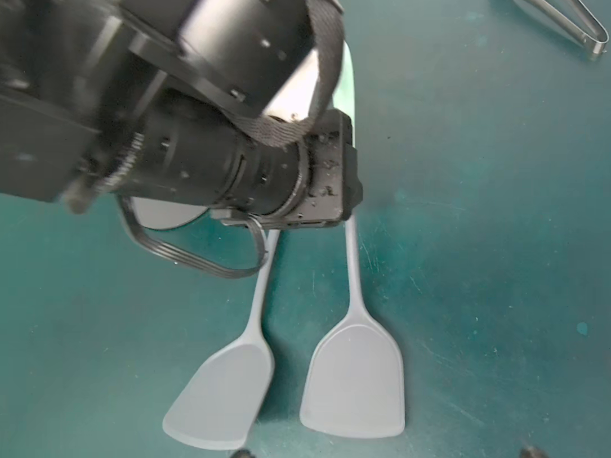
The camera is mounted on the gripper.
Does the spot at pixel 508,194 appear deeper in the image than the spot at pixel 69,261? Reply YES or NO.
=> NO.
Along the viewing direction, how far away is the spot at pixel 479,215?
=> 35.9 cm.
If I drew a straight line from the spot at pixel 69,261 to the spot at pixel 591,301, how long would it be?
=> 56.3 cm.
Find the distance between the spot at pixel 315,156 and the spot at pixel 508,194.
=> 22.7 cm.
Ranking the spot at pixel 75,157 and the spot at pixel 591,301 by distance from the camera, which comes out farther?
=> The spot at pixel 591,301.
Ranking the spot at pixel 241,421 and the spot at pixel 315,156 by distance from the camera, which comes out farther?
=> The spot at pixel 241,421.
